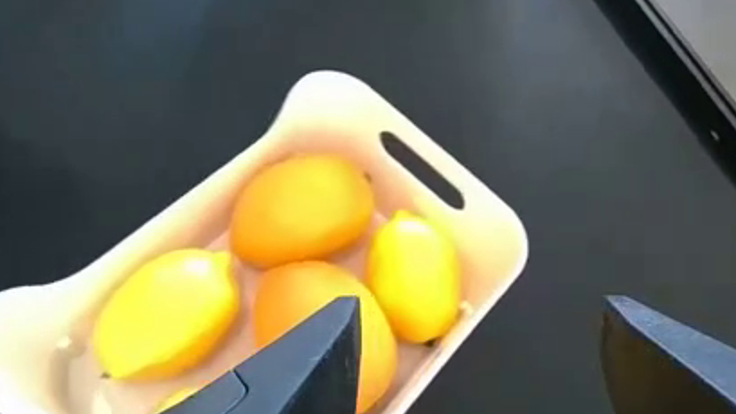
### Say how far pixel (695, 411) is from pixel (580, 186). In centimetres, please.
About 33.4 centimetres apart.

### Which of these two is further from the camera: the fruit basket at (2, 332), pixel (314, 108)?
Pixel (314, 108).

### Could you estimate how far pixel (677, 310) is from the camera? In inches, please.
The depth is 13.8 inches.

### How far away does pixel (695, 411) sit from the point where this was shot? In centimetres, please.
7.1 centimetres from the camera.

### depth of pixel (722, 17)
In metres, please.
It's 1.814 metres away.

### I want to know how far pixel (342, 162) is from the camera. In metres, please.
Looks like 0.306 metres.

